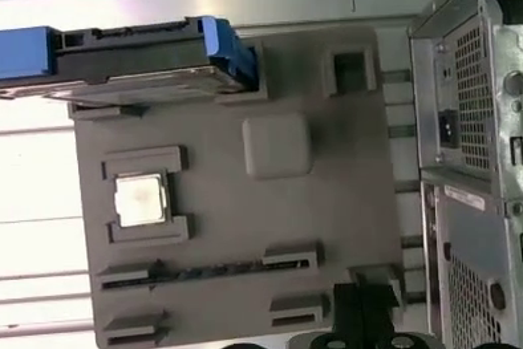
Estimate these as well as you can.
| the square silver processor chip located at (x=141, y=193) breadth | 3.5 centimeters |
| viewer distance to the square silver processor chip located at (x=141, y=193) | 35.3 centimeters |
